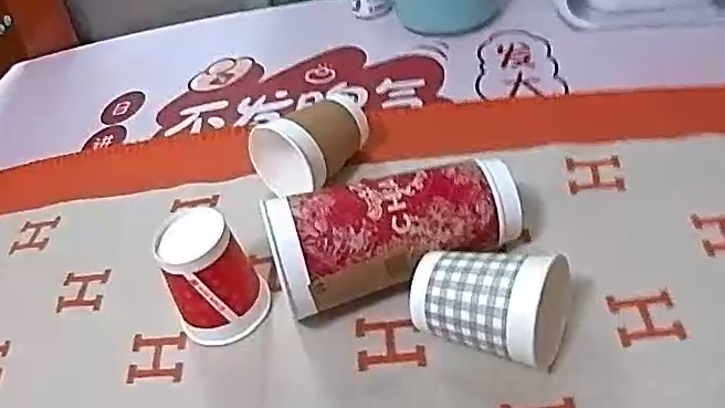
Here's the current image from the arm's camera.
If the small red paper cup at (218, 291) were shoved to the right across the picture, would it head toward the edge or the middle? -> The middle
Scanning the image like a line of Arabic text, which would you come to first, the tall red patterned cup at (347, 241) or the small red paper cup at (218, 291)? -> The tall red patterned cup
